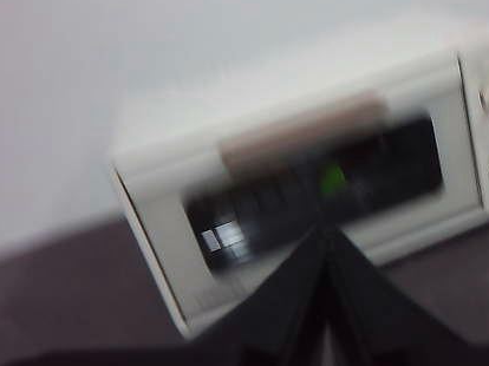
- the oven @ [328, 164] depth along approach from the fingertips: 31.7 cm.
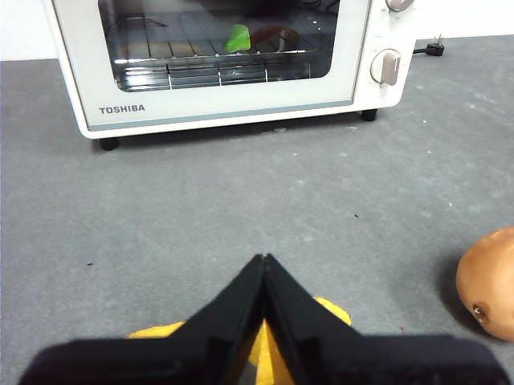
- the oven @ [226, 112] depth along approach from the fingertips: 29.7 cm.
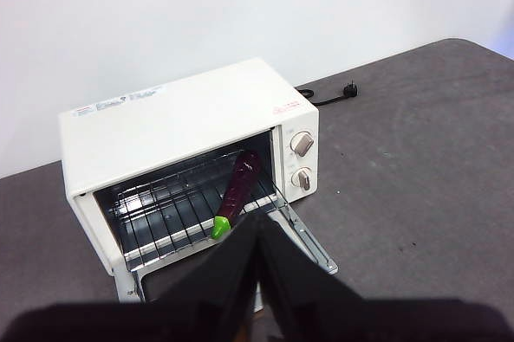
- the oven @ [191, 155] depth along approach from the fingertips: 37.9 cm.
